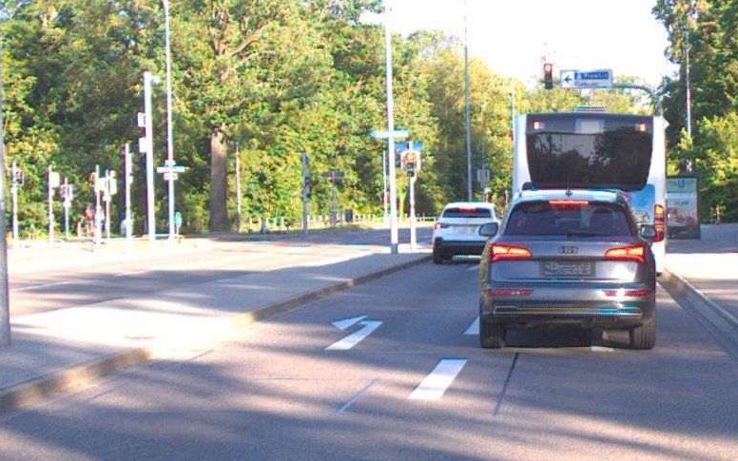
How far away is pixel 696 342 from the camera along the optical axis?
16866mm

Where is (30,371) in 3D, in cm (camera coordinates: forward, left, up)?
(1338, 278, -111)

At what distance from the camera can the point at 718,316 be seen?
773 inches

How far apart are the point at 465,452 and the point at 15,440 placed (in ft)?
9.57

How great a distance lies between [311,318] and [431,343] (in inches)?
152

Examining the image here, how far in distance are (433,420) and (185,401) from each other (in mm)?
2293

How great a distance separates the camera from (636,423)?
1073 cm

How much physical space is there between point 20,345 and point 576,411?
632cm

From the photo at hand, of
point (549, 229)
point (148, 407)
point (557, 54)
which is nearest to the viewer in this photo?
point (148, 407)

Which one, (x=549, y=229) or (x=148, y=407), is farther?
(x=549, y=229)

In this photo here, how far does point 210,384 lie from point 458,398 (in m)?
2.37

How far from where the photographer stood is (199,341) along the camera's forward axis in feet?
56.7

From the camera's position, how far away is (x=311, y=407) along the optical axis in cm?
1180

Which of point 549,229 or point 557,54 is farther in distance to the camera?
point 557,54

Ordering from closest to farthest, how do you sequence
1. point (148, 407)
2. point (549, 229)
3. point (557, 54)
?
1. point (148, 407)
2. point (549, 229)
3. point (557, 54)

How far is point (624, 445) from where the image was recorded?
975cm

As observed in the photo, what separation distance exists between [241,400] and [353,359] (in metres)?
3.14

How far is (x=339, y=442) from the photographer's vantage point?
10102 mm

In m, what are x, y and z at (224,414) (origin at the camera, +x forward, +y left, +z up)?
(11.38, 1.02, -1.27)

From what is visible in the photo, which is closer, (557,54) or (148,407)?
(148,407)

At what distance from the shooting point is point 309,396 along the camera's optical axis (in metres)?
12.4

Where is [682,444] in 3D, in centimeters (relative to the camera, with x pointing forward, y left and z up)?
(972, -200, -132)

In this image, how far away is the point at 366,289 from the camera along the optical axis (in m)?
27.6
